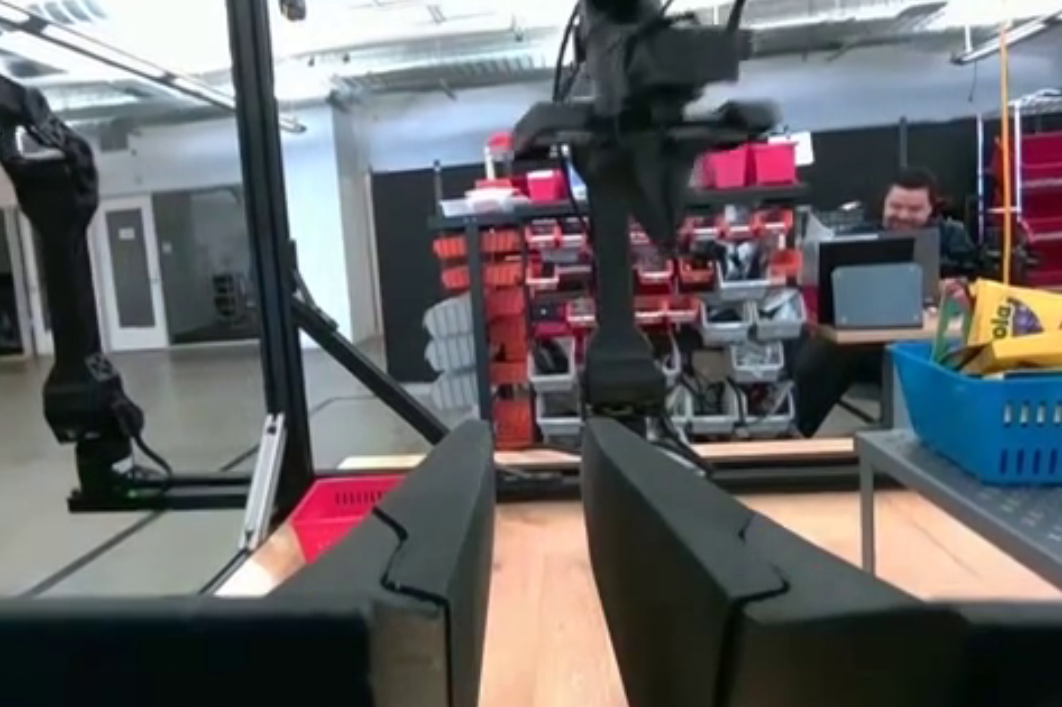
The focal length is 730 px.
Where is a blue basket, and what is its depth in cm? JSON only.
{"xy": [1056, 429], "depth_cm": 34.9}
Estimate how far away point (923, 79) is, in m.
4.23
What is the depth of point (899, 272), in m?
2.10
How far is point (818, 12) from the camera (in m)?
3.99
